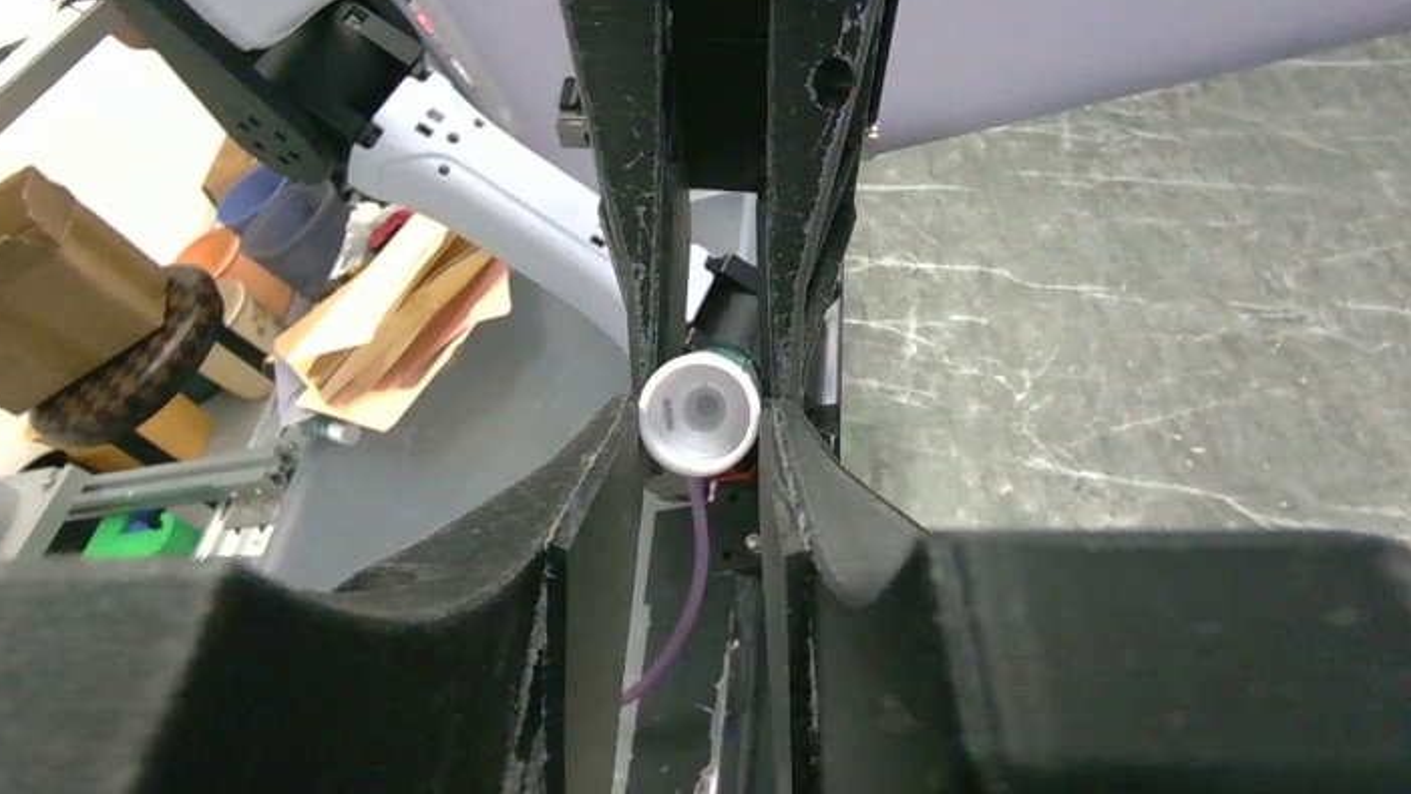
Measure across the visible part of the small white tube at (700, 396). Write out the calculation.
Real size: about 2.0 cm
Endpoints: (700, 352), (700, 477)
Size in the image = 477 - 352 = 125 px
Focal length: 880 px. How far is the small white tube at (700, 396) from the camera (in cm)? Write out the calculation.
Depth = focal length * real size / size in the image = 880 * 2.0 / 125 = 14.1 cm
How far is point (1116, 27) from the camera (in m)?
0.659
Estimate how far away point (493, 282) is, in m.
0.758
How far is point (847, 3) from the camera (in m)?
0.152
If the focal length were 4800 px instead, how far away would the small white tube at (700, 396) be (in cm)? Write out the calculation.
Depth = focal length * real size / size in the image = 4800 * 2.0 / 125 = 76.8 cm
